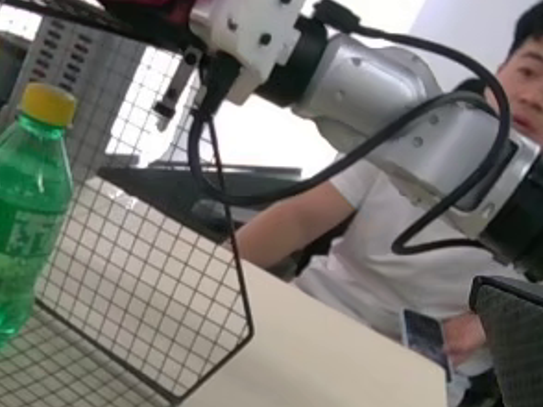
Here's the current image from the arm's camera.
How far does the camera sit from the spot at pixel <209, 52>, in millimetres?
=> The depth is 337mm.
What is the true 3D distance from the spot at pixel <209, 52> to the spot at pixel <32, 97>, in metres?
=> approx 0.103m
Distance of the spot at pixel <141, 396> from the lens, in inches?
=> It's 17.6in away.
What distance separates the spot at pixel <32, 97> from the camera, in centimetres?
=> 37.2cm or so.
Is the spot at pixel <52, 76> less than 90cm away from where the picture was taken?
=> Yes.
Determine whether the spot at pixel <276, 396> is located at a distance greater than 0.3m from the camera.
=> Yes.
